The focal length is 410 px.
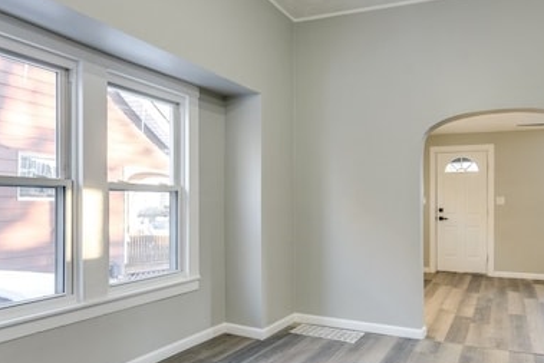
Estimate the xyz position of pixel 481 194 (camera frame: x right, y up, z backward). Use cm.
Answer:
(370, -22, -677)

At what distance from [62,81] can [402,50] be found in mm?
2695

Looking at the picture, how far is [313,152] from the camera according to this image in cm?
410

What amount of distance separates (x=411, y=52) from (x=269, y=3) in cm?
137

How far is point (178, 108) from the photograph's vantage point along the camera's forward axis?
3.59 metres

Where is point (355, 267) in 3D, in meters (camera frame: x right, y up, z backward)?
(0.81, -0.83, -3.81)

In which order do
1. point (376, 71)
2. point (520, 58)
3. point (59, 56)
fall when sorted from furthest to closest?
point (376, 71) → point (520, 58) → point (59, 56)

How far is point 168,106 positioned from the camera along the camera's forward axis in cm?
355

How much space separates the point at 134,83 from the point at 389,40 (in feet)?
7.32

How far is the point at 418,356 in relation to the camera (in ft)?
10.1

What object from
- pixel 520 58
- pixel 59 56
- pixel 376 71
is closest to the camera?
pixel 59 56

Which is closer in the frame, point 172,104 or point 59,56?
point 59,56

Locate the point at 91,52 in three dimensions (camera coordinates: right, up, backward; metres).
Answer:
(-1.12, 0.81, -2.85)

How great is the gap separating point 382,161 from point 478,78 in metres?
1.09

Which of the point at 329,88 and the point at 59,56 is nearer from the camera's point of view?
the point at 59,56

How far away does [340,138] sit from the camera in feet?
13.0

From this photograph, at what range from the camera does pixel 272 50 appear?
395 cm

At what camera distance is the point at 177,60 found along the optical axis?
9.88 ft

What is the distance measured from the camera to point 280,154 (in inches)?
158

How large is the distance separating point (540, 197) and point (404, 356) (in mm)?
4781

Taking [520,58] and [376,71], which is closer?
[520,58]

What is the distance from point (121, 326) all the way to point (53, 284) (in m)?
0.54

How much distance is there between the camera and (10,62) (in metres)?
2.58
